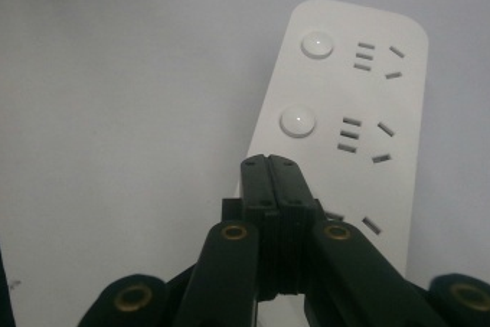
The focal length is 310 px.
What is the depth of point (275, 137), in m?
0.132
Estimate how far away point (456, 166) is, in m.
0.159
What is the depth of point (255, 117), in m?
0.170
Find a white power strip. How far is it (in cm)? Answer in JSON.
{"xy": [340, 115], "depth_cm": 13.3}
